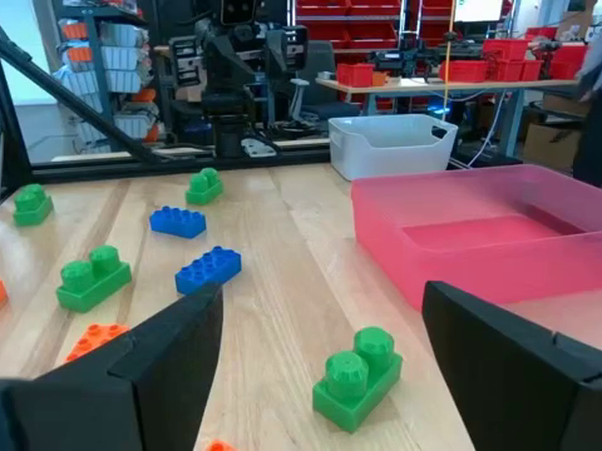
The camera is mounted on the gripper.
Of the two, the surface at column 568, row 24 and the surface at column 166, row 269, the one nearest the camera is the surface at column 166, row 269.
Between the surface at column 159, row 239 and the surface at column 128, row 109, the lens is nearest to the surface at column 159, row 239.
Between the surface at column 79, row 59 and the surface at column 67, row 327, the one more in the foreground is the surface at column 67, row 327.
